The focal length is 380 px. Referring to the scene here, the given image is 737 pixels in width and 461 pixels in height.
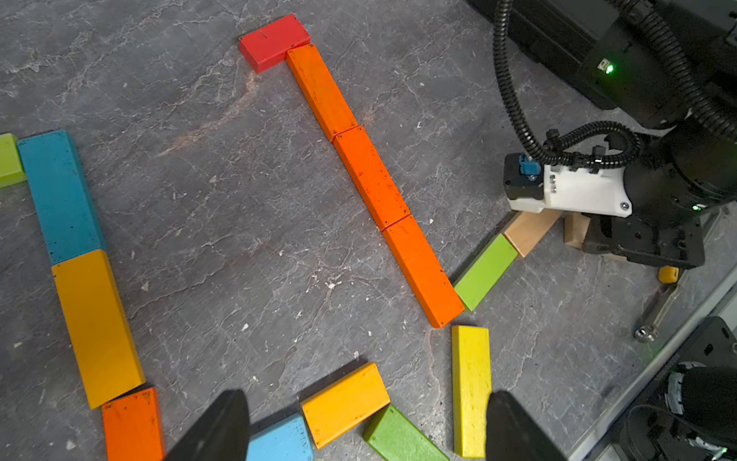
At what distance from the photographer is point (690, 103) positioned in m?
0.215

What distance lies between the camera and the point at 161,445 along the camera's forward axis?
0.248 metres

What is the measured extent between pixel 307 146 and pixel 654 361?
1.283 feet

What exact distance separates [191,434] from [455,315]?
26.7 centimetres

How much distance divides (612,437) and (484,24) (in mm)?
420

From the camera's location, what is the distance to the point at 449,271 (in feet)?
1.140

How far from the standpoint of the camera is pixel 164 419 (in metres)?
0.259

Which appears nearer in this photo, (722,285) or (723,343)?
(723,343)

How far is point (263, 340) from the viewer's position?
0.289 m

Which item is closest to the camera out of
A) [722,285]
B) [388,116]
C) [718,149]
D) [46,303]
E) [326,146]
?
[718,149]

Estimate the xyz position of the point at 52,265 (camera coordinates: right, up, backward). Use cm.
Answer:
(-20.8, -2.0, -24.9)

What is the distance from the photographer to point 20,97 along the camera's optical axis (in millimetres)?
277

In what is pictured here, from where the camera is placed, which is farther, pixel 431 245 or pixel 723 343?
pixel 723 343

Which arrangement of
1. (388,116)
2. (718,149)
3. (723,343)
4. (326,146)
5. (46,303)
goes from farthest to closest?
(723,343) → (388,116) → (326,146) → (46,303) → (718,149)

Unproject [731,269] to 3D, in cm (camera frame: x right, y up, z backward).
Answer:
(42.7, -4.1, -45.7)

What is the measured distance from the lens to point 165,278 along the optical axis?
279 mm

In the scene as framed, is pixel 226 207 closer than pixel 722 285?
Yes

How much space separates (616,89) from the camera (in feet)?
0.775

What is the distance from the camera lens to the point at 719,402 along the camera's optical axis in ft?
1.095

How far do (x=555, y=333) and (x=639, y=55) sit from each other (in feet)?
0.770

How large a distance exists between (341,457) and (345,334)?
0.079 metres

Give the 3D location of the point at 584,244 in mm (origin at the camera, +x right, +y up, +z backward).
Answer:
(195, -11, -347)

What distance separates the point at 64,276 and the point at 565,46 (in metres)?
0.508
